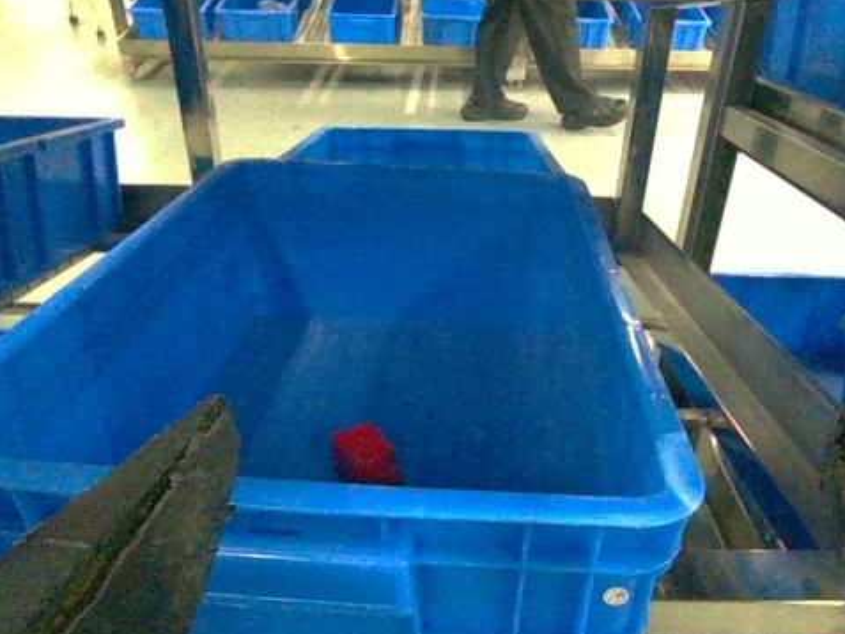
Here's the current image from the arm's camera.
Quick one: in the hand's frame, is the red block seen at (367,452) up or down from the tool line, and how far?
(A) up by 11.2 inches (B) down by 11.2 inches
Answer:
(B)
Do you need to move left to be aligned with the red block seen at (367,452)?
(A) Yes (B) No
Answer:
(A)
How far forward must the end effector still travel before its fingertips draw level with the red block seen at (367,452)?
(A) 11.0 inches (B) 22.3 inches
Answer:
(A)
